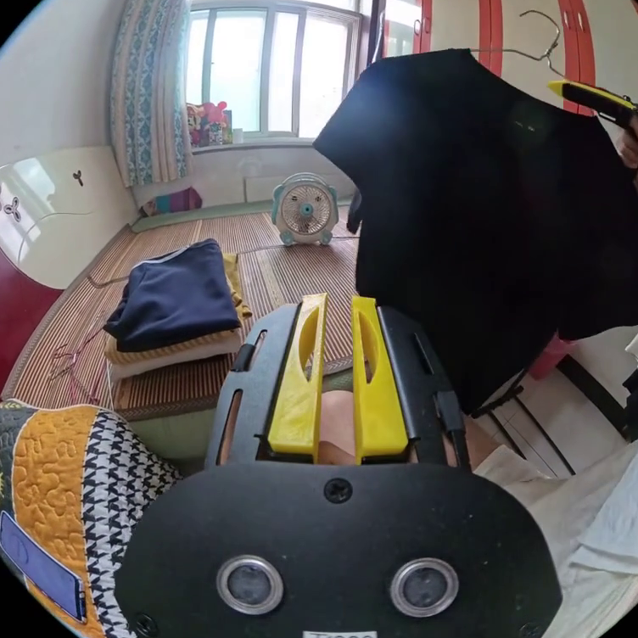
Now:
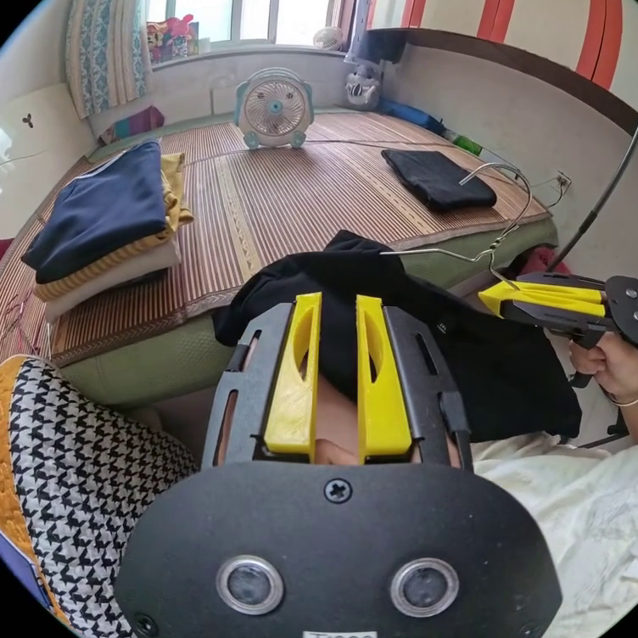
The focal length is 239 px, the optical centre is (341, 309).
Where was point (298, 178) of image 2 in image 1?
[328, 275]
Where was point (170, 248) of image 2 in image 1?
[237, 338]
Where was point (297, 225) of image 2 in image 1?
[333, 320]
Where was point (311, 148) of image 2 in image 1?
[337, 244]
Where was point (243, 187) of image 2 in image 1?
[284, 283]
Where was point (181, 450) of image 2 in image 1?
hidden
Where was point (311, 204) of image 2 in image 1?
[342, 301]
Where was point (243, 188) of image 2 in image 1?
[284, 284]
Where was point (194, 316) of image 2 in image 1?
hidden
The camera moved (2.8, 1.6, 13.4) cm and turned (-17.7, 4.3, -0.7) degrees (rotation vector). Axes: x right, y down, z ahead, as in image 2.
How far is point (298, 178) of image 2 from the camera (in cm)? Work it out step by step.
Same point in image 1: (328, 275)
Lens distortion: too large to triangulate
Depth by eye ≈ 66.6 cm
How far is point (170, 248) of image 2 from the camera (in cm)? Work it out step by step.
Same point in image 1: (237, 338)
Lens distortion: too large to triangulate
Depth by eye ≈ 34.5 cm
